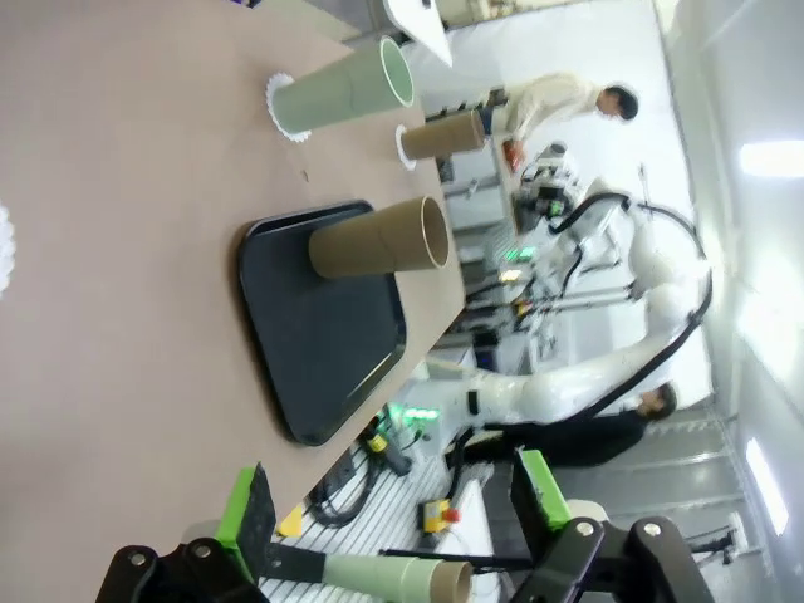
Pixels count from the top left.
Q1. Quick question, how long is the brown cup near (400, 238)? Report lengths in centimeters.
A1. around 17.0 cm

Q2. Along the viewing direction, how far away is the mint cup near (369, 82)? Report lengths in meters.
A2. around 0.455 m

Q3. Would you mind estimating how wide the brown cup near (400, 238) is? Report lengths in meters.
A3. around 0.071 m

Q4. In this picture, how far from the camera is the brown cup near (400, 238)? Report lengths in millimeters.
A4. around 489 mm

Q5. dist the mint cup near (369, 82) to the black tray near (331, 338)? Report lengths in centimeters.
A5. around 31.6 cm

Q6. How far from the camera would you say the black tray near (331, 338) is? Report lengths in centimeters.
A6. around 57.8 cm

